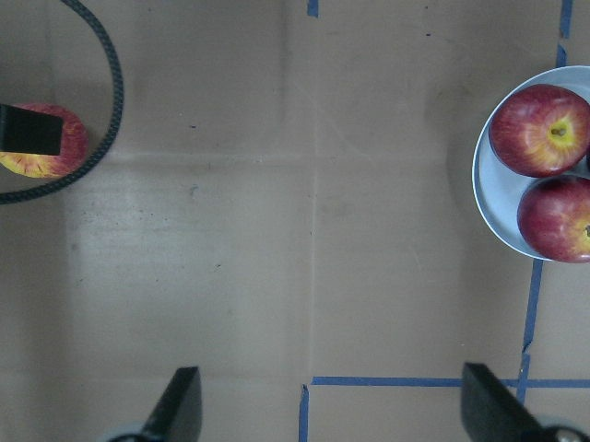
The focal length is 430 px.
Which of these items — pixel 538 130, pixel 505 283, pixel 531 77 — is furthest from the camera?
pixel 505 283

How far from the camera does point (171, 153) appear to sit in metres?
0.41

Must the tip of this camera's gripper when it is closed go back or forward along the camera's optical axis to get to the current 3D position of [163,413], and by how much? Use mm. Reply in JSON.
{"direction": "back", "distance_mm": 45}

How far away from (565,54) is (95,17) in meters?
0.44

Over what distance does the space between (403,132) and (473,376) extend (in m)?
0.31

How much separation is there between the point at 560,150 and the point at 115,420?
50.4 cm

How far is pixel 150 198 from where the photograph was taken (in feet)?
1.39

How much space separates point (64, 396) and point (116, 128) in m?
0.29

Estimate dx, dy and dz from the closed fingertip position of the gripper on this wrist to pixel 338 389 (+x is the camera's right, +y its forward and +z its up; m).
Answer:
(0.033, 0.297, -0.122)

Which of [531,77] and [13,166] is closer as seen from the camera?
[13,166]

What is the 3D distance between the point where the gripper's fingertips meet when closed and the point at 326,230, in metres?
0.27

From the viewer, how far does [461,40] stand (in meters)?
0.39

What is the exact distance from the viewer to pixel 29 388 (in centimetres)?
45.6

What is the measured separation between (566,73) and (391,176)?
17.7cm

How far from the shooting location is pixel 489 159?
0.40 metres

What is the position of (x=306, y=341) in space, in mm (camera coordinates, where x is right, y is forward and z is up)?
(11, 448, -124)

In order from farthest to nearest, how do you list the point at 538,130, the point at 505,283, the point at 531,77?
the point at 505,283 > the point at 531,77 > the point at 538,130

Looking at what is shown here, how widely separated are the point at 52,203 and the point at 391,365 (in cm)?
38.4

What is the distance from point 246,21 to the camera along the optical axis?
393mm

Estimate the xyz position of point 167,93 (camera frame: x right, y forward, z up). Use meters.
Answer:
(-0.122, 0.405, 0.122)

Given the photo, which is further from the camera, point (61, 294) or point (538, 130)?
point (61, 294)

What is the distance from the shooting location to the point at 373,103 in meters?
0.40

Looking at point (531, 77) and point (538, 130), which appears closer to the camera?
point (538, 130)

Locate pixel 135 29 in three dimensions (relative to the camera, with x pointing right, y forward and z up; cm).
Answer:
(-14.8, 39.5, 17.8)

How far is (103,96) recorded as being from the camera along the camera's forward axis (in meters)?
0.41

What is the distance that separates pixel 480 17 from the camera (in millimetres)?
389

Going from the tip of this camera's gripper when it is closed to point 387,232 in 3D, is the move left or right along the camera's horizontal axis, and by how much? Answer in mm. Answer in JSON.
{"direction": "right", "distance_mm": 79}
